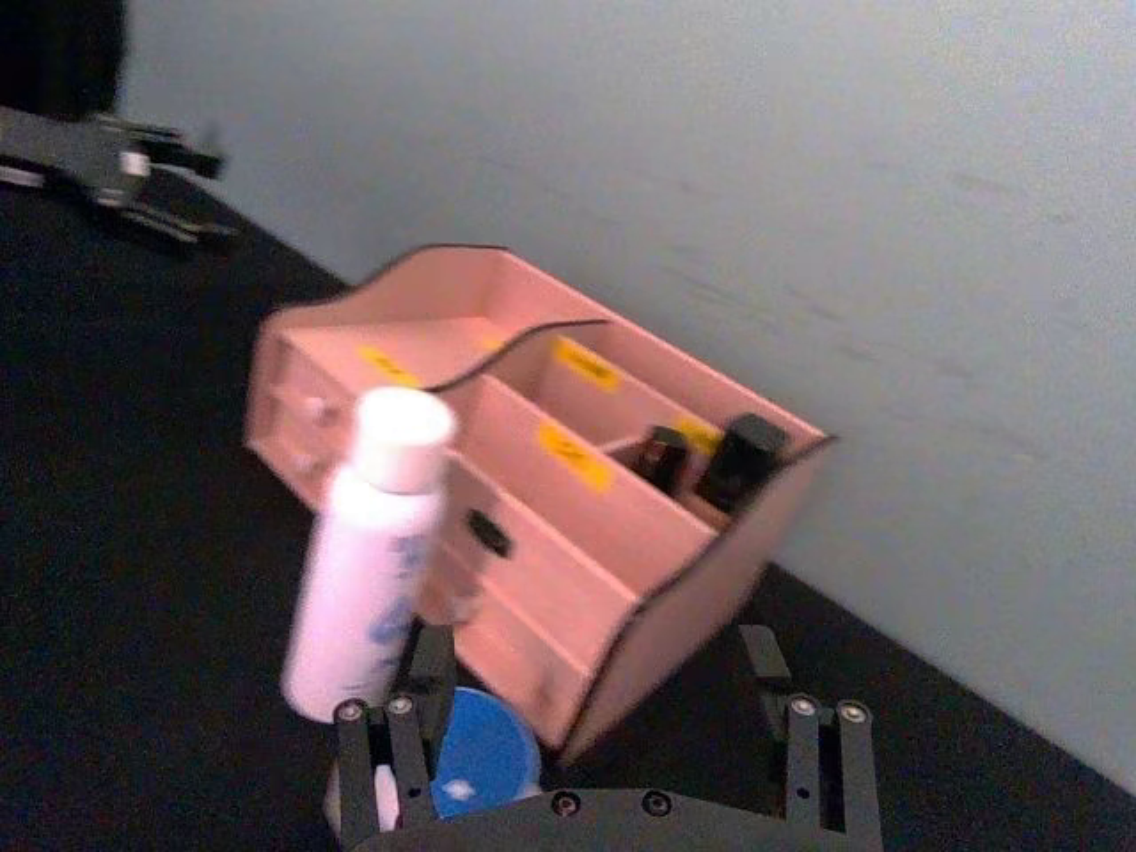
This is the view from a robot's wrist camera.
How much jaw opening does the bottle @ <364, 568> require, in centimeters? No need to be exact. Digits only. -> 5
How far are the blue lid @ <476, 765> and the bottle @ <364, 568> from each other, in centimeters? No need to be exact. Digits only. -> 8
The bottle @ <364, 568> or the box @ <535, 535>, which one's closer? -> bottle
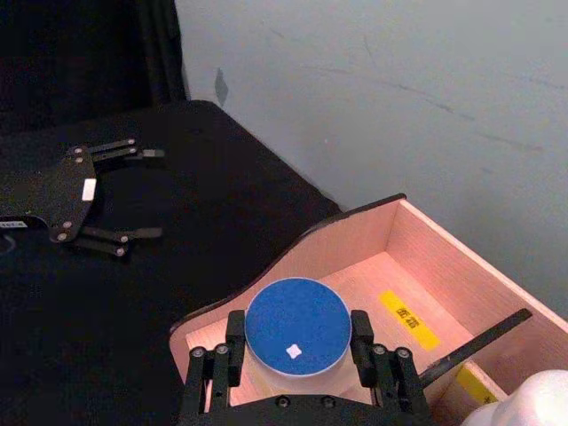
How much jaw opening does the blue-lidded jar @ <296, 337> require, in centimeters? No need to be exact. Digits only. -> 5
